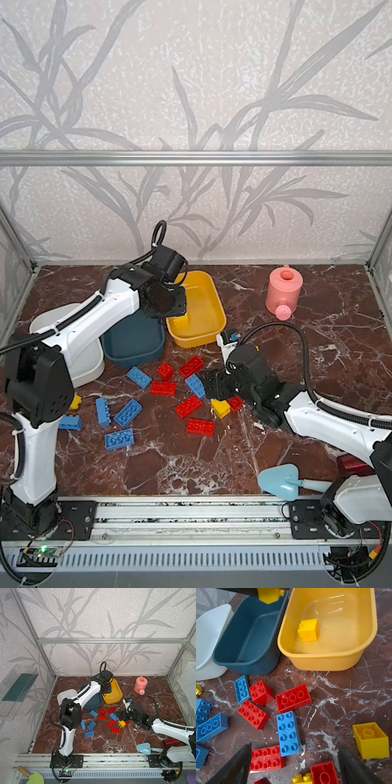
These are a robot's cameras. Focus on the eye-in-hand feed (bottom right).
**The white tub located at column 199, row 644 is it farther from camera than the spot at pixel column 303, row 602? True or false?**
true

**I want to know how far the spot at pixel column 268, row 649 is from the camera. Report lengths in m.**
It's about 0.215 m away.

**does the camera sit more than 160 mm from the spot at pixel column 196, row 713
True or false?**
true

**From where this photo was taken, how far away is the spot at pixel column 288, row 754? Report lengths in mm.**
It's roughly 173 mm from the lens.

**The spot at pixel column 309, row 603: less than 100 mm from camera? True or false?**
false

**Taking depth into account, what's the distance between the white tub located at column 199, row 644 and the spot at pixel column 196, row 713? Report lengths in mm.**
About 263 mm.

